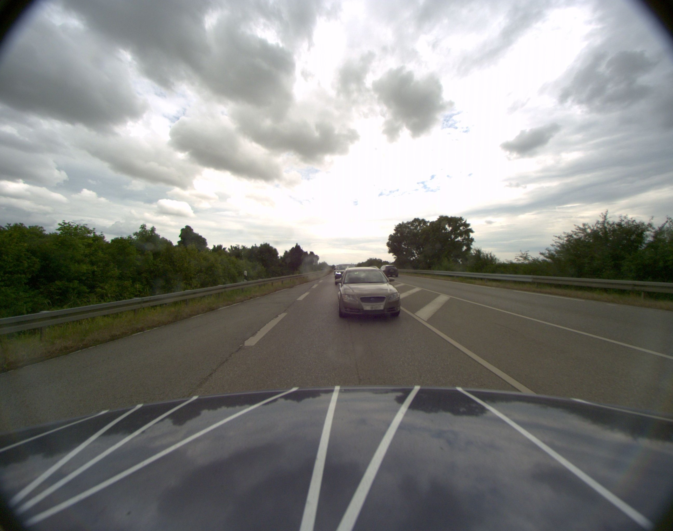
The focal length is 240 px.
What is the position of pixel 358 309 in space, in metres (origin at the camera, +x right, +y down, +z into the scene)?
(0.56, 1.10, 6.28)

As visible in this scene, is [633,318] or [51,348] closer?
[51,348]

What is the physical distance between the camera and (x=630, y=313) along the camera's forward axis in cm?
694

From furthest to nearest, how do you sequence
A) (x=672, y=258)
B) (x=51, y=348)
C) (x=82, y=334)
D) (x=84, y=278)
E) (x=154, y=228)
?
(x=154, y=228) > (x=84, y=278) > (x=672, y=258) > (x=82, y=334) > (x=51, y=348)

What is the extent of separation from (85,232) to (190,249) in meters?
11.2

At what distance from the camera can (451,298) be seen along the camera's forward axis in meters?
10.5

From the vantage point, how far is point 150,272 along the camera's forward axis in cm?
1849

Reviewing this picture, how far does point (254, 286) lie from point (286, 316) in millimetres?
6531

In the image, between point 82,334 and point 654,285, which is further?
point 654,285

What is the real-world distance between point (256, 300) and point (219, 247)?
73.7 m

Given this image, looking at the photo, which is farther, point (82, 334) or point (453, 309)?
point (453, 309)

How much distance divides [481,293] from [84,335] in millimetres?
14697

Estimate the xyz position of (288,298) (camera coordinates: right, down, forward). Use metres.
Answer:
(-2.52, 1.55, 12.16)

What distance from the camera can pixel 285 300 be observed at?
1153 centimetres

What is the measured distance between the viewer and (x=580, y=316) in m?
6.77

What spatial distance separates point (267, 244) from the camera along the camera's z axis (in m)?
60.5

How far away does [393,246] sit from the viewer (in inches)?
1705

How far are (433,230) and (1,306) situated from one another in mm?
38046

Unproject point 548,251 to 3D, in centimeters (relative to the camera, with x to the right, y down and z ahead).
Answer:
(1143, -90, 1281)

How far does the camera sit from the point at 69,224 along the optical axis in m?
12.9

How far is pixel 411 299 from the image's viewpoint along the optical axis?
429 inches

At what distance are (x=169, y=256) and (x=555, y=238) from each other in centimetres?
2769

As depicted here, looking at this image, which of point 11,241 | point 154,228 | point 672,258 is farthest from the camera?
point 154,228
